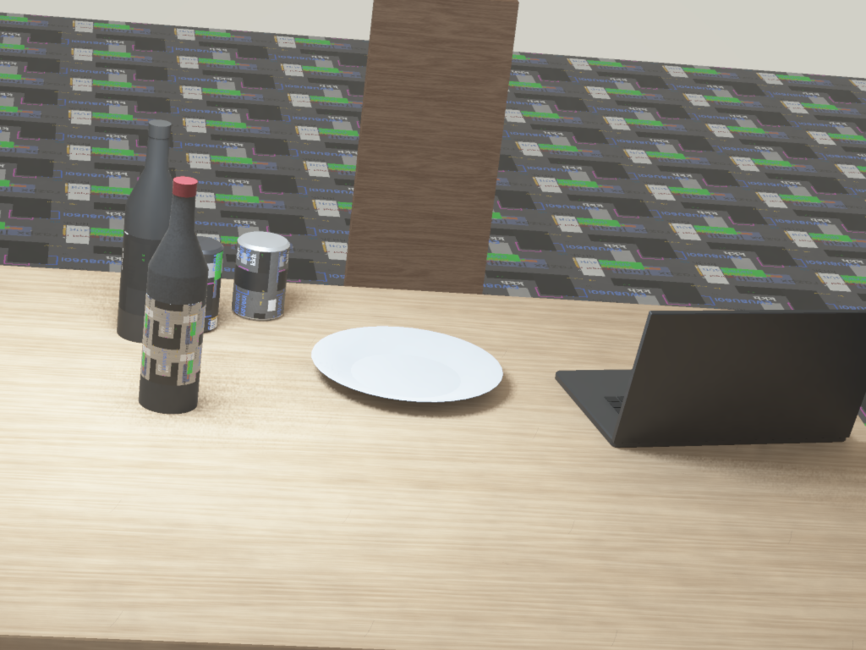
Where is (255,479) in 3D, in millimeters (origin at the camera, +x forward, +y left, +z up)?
(3012, 215, -187)

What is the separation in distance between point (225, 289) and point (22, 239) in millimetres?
2459

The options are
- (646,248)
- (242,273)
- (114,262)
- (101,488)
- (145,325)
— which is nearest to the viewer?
(101,488)

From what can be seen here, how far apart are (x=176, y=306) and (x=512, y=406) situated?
0.489m

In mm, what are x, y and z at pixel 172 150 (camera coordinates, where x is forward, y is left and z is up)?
(6718, 703, 472)

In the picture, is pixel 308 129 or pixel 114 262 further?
pixel 308 129

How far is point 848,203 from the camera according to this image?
6948 millimetres

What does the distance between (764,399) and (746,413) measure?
30mm

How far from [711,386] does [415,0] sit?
6.753ft

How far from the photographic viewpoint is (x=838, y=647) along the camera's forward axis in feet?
9.108

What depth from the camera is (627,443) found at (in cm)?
322.2

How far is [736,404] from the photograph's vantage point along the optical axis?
3.228 meters

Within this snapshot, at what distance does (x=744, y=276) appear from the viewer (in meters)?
6.281

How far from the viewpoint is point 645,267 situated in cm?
626.3

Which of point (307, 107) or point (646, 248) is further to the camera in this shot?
point (307, 107)

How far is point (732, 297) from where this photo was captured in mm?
6125

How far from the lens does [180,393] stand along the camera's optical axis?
315.7 centimetres

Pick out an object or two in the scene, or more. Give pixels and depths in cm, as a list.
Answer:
- bottle (174, 311): 311.2 cm
